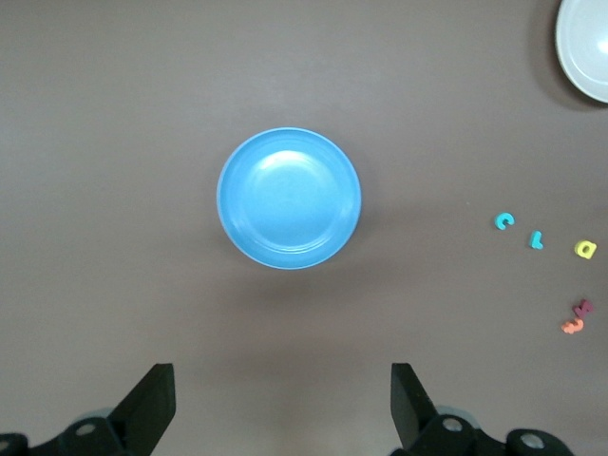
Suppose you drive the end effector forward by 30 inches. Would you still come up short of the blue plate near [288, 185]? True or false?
False.

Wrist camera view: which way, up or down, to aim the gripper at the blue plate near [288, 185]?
up

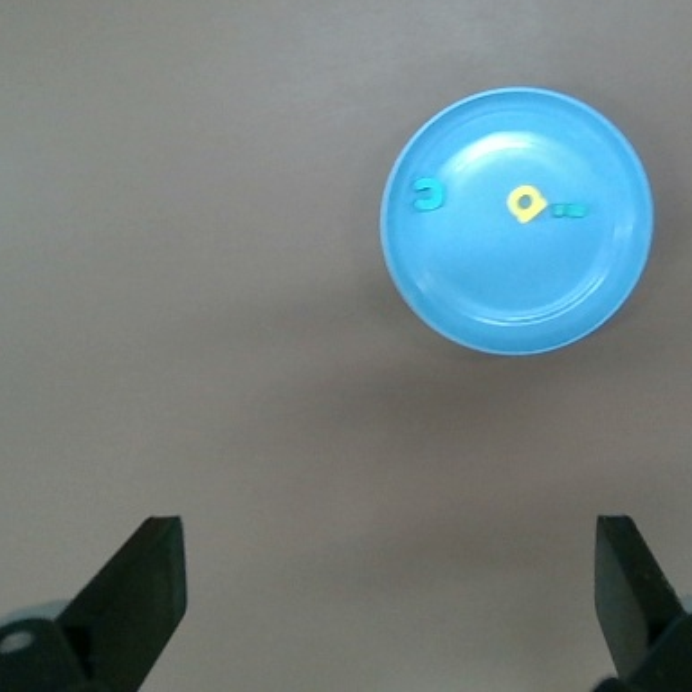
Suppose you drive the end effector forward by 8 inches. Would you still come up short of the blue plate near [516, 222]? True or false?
True.

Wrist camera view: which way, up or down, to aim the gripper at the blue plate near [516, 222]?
up

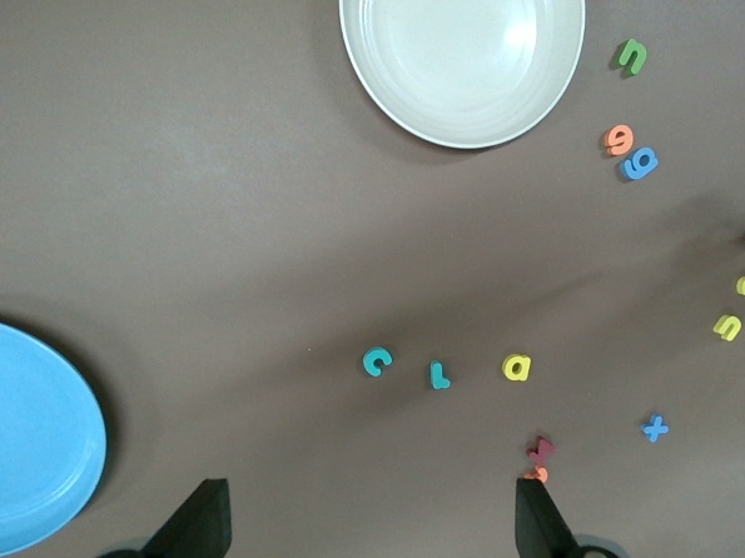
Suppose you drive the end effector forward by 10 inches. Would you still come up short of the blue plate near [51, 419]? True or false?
False.

